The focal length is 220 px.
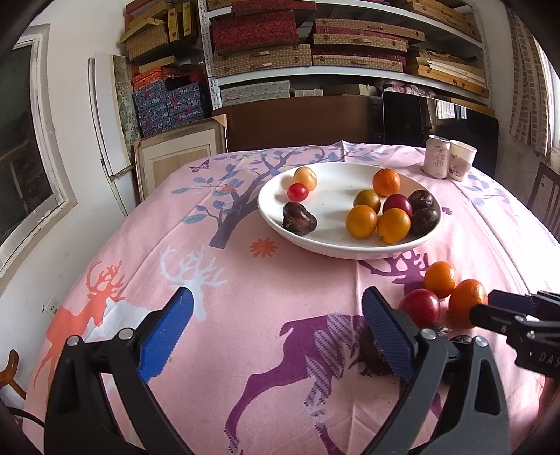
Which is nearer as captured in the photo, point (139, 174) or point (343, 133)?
point (343, 133)

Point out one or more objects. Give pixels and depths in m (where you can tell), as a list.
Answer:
- drink can (437, 156): 0.352 m
- paper cup (461, 159)
- white plate (335, 246): 0.187 m
- red plum (420, 307): 0.131 m

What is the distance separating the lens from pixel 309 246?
20.5 cm

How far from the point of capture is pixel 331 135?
3.497 ft

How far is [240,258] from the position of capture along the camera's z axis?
0.243 m

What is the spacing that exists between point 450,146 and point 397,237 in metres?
0.348

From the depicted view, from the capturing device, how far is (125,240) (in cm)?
28.3

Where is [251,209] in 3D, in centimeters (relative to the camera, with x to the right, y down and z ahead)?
(-3.9, -3.3, 33.1)

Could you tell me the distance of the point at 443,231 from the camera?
23.6 cm

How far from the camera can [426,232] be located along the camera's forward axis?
0.197 metres

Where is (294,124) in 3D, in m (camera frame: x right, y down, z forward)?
(0.094, -0.571, 1.060)

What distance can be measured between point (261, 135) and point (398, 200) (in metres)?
1.021

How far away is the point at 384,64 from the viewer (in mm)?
811

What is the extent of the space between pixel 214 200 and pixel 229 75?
98.1cm

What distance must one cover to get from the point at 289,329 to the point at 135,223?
32.2 cm

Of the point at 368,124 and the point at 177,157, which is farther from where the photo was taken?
the point at 177,157

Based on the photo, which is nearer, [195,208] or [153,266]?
[153,266]

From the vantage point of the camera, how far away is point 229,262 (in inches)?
9.40
